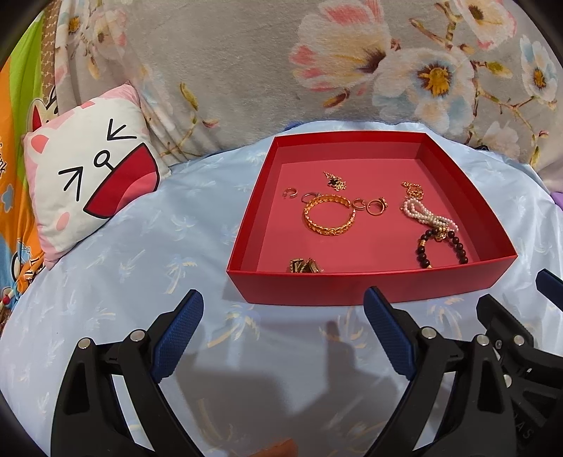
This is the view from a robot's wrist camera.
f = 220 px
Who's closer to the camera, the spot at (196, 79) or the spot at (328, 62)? the spot at (328, 62)
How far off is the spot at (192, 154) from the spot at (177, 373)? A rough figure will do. 47 centimetres
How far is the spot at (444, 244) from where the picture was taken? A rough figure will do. 17 centimetres
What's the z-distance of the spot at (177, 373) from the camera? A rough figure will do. 12 centimetres
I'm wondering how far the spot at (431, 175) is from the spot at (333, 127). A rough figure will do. 19 centimetres
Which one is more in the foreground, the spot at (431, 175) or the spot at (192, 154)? the spot at (431, 175)
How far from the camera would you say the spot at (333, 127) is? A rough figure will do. 35 centimetres
